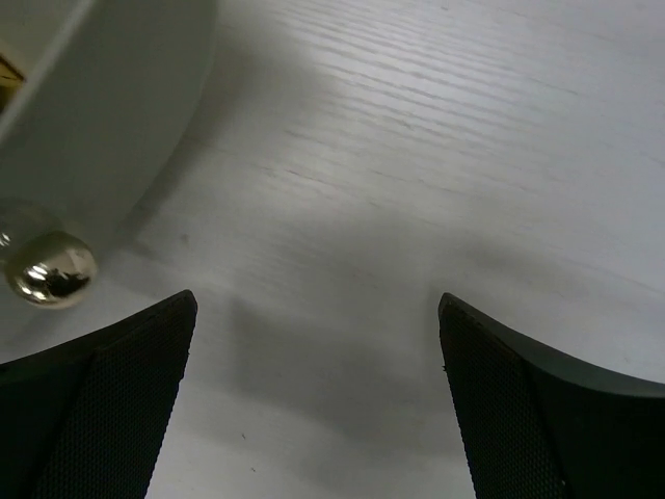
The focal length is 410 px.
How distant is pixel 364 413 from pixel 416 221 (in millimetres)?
87

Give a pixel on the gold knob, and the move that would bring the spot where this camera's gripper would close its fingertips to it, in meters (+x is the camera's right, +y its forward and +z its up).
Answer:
(51, 268), offset (-0.074, -0.035, 0.013)

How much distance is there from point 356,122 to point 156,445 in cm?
12.8

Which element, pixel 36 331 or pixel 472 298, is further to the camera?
pixel 36 331

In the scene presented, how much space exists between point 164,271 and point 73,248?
6.0 centimetres

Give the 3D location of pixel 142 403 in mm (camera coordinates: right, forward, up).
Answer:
(-51, 108, -40)

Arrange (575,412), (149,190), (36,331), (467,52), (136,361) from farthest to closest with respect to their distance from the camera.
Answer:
(36,331) → (149,190) → (467,52) → (136,361) → (575,412)

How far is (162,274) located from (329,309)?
0.248ft

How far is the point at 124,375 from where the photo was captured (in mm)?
98

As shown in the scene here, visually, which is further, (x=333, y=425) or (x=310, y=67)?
(x=333, y=425)

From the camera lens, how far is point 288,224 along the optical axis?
167mm

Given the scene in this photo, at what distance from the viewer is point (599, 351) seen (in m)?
0.161

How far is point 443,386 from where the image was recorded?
0.172 meters

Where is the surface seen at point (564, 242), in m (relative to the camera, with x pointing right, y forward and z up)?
(0.089, 0.154, 0.005)

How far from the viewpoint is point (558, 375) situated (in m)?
0.076

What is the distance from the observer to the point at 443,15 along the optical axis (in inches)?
5.70

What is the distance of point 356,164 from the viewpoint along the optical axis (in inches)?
6.26

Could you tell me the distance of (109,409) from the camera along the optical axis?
0.303 ft
